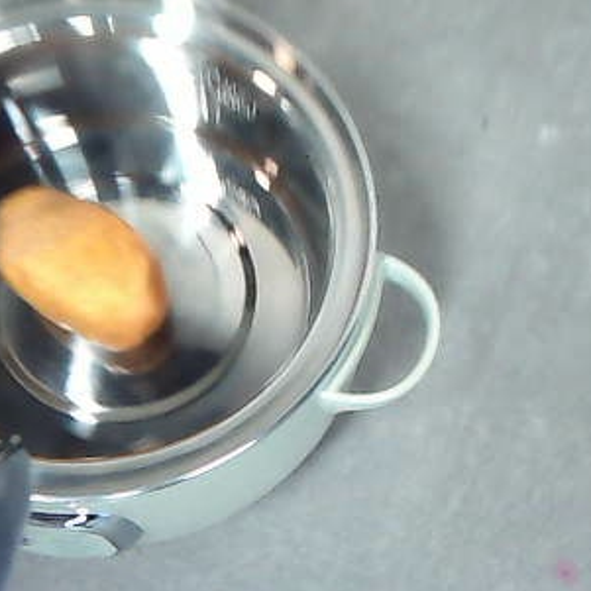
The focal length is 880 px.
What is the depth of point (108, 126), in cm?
46.1
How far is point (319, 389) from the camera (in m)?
0.37
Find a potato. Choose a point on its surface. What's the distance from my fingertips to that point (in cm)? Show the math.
Where the fingertips would meet: pixel (352, 464), depth ≈ 13.4 cm
Potato: pixel (75, 266), depth ≈ 39.7 cm
Ahead = object depth − fingertip depth = 39.7 − 13.4 = 26.3 cm
Right of the fingertips ≈ -12.4 cm
Down from the fingertips ≈ -3.8 cm
Distance = √(ahead² + right² + down²) = √(26.3² + (-12.4)² + (-3.8)²) = 29.3 cm
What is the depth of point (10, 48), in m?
0.42
